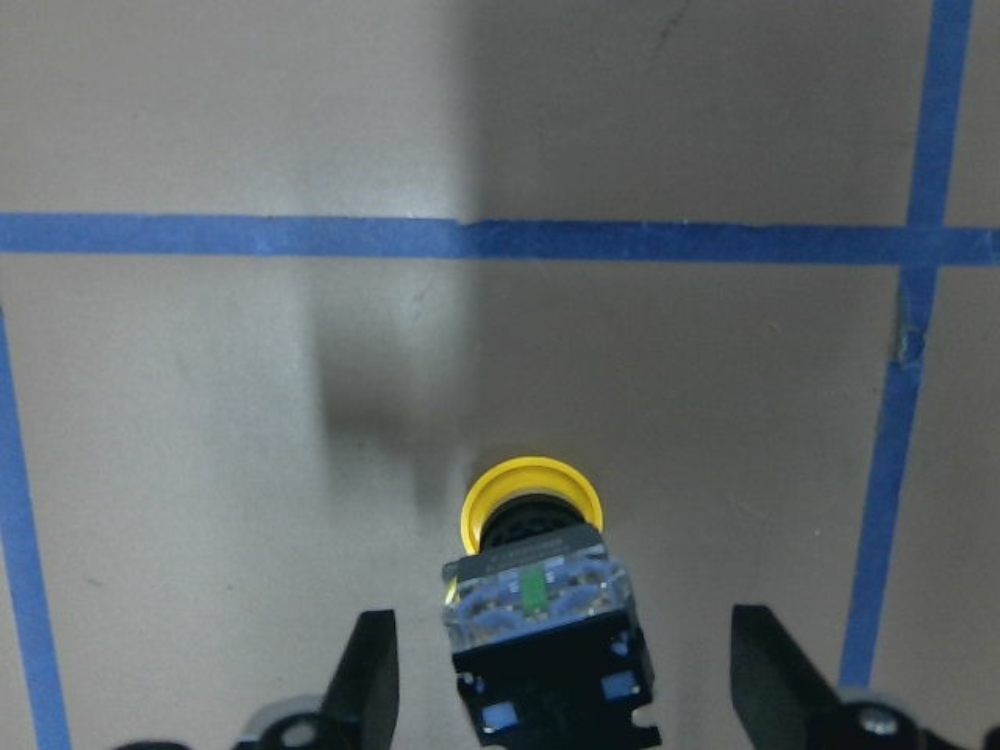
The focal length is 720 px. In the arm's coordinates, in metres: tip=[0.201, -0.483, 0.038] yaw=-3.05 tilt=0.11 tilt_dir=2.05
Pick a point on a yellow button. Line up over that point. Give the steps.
Yellow button: pixel (532, 594)
Where the gripper would land: (560, 637)
Error right in the image ≈ -0.007 m
Error up in the image ≈ 0.020 m
Image right, in the arm's axes = (cos(yaw), sin(yaw)) = (cos(-3.05), sin(-3.05)) = (-0.996, -0.091)
Image up, in the arm's axes = (-sin(yaw), cos(yaw)) = (0.091, -0.996)
Move = error right × image right + error up × image up = -0.007 × (-0.996, -0.091) + 0.020 × (0.091, -0.996) = (0.009, -0.019) m
Target = tip + move = (0.201, -0.483) + (0.009, -0.019) = (0.210, -0.502) m
Distance to move = √(0.009² + (-0.019)²) = 0.021 m
Lined up to begin with (within 0.02 m)? 0.021 ≥ 0.02, so no
